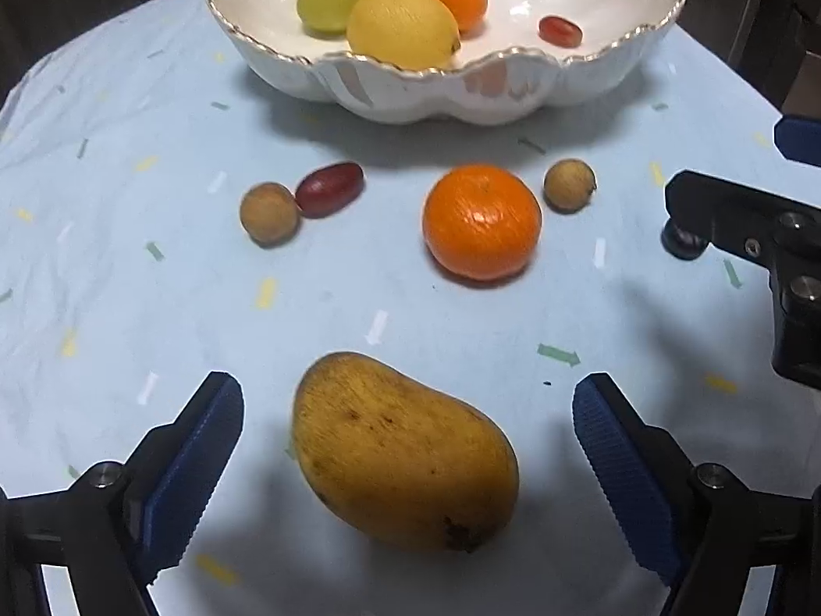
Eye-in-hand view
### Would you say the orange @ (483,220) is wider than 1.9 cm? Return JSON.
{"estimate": true}

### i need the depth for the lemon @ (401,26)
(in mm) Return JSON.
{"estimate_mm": 225}

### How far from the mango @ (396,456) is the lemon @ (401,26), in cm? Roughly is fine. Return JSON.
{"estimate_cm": 20}

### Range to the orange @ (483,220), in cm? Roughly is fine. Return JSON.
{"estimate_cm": 17}

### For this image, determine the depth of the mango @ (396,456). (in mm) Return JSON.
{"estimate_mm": 117}

